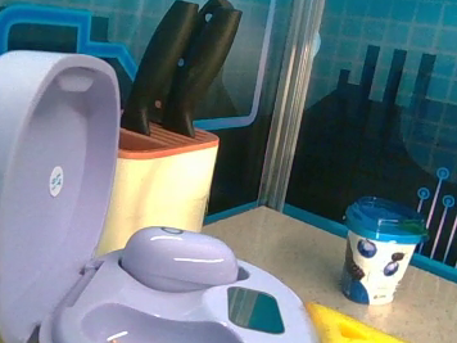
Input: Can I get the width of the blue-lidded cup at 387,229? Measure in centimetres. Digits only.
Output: 7.5
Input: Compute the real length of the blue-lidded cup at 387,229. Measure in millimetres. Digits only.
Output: 124
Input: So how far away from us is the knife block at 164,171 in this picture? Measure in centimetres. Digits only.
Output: 39.4
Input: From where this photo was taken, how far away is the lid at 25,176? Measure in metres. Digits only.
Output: 0.073
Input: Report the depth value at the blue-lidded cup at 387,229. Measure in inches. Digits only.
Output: 22.5
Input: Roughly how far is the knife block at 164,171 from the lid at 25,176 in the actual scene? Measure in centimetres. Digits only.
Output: 32.2
